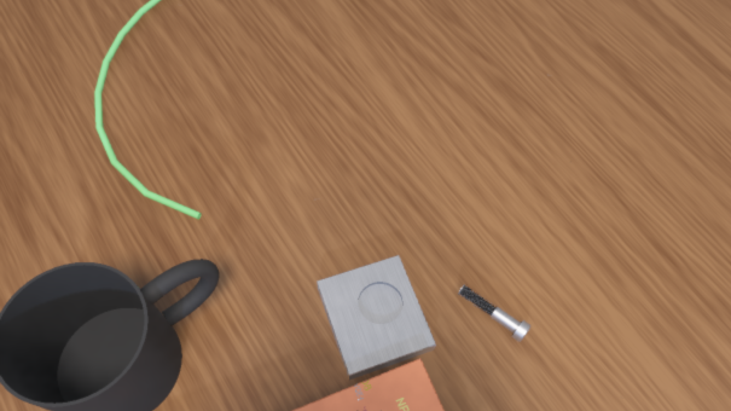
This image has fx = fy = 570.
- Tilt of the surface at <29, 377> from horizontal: 89 degrees
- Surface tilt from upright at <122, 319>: 90 degrees
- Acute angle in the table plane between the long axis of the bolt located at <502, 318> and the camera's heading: 54 degrees
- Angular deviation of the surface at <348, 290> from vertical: 90 degrees
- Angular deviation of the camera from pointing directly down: 30 degrees
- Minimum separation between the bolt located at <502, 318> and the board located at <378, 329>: 0.026 m
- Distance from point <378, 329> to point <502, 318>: 0.074 m
